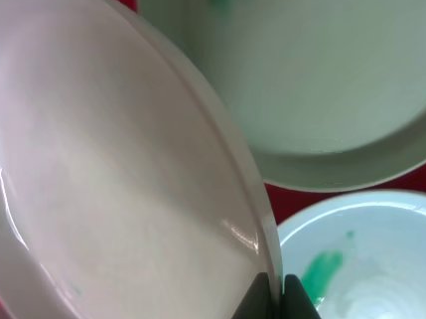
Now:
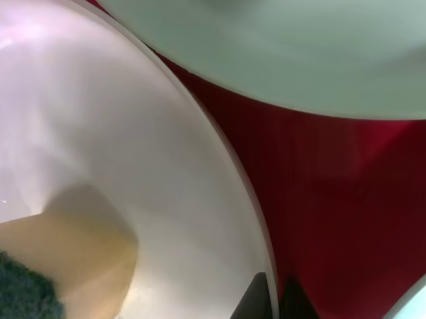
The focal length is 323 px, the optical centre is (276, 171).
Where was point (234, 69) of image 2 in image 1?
[252, 111]
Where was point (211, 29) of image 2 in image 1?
[246, 88]
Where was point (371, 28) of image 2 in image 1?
[312, 118]
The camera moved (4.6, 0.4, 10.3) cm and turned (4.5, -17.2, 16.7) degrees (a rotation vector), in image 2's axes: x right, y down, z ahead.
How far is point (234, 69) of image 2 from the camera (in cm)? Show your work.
In image 1: (252, 111)
Lens distortion: small
Corrected for the turn = (252, 111) rotated by (-4.5, 17.2, -16.7) degrees = (336, 131)
Parallax in x = 336 - 234 = 102 px
Pixels from centre = 336 - 276 = 60 px
Depth = (focal length · move right - pixels from centre · move ahead) / parallax = (323 · 4.6 - 60 · 10.3) / 102 = (1485.8 - 618) / 102 = 867.8 / 102 = 8.5 cm
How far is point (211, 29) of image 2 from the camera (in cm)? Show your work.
In image 1: (246, 88)
Lens distortion: small
Corrected for the turn = (246, 88) rotated by (-4.5, 17.2, -16.7) degrees = (323, 112)
Parallax in x = 323 - 211 = 112 px
Pixels from centre = 323 - 276 = 47 px
Depth = (focal length · move right - pixels from centre · move ahead) / parallax = (323 · 4.6 - 47 · 10.3) / 112 = (1485.8 - 484.1) / 112 = 1001.7 / 112 = 8.9 cm
